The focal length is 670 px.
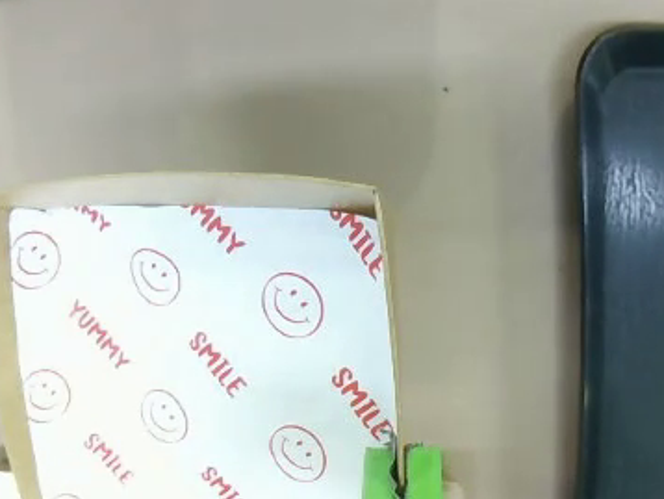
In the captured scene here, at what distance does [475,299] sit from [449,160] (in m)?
0.075

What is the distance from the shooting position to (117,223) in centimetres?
16.9

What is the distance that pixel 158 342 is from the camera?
0.172 meters

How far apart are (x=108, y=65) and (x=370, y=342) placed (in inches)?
10.43

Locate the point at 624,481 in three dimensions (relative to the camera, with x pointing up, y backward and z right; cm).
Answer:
(-13.5, -35.1, 17.1)

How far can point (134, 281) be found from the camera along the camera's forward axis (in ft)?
0.560

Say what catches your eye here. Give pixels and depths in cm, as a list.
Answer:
- cardboard box (195, 386): 17.0 cm

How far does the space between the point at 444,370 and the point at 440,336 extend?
0.019 metres

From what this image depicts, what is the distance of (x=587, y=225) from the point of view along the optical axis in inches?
12.28

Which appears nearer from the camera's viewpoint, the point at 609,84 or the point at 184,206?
the point at 184,206

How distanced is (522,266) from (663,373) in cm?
10.3

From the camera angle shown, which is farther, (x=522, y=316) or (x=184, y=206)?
(x=522, y=316)

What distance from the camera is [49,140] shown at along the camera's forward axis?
0.360 metres

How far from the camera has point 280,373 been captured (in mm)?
162

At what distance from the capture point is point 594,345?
1.083 feet

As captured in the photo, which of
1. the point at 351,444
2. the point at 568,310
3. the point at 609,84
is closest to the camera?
the point at 351,444

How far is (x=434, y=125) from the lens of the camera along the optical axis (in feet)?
1.098

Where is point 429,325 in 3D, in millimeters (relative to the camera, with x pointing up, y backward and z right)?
(-40, -355, 52)
